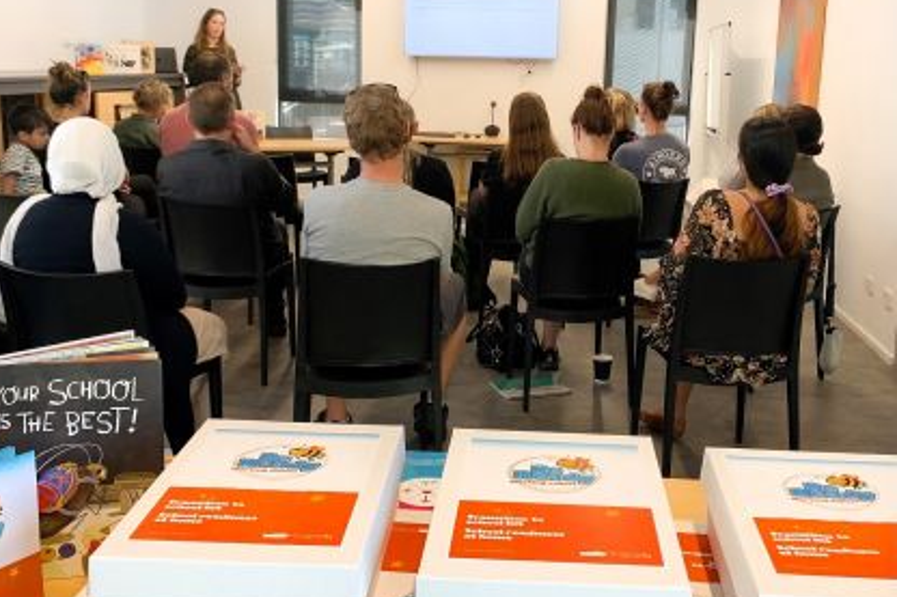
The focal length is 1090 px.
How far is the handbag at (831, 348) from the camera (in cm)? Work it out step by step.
Endpoints: (830, 320), (827, 375)
Physical size: about 23.6 cm
Size in pixels = sqrt((830 - 827)^2 + (375 - 320)^2) = 55 px
Depth = focal length * physical size / size in pixels = 1090 * 23.6 / 55 = 467.7 cm
